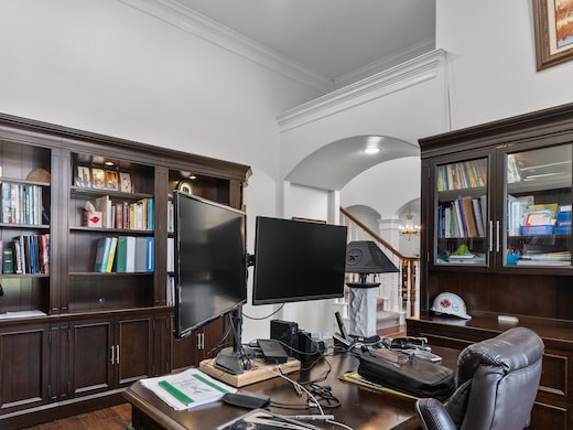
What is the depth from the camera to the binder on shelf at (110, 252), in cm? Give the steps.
Opposite edges: (113, 237), (106, 272)
Physical span parallel to the image plane: about 30.0 cm
Span in the image = sqrt((113 - 106)^2 + (272 - 237)^2) = 36 px
Focal length: about 370 px
Depth = focal length * physical span / span in the image = 370 * 30.0 / 36 = 308.3 cm
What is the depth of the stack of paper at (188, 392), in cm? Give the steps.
Opposite edges: (140, 381), (236, 391)
Physical span parallel to the image plane: about 32.5 cm
Span in the image = sqrt((236 - 140)^2 + (391 - 381)^2) = 97 px
Depth = focal length * physical span / span in the image = 370 * 32.5 / 97 = 124.0 cm
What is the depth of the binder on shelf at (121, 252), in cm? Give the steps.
Opposite edges: (121, 236), (119, 272)
Physical span parallel to the image plane: about 30.4 cm
Span in the image = sqrt((121 - 119)^2 + (272 - 236)^2) = 36 px
Depth = focal length * physical span / span in the image = 370 * 30.4 / 36 = 312.4 cm
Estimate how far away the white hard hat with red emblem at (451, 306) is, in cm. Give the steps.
Opposite edges: (430, 309), (471, 316)
Physical span parallel to the image plane: about 31.3 cm
Span in the image = sqrt((471 - 430)^2 + (316 - 309)^2) = 42 px
Depth = focal length * physical span / span in the image = 370 * 31.3 / 42 = 275.7 cm
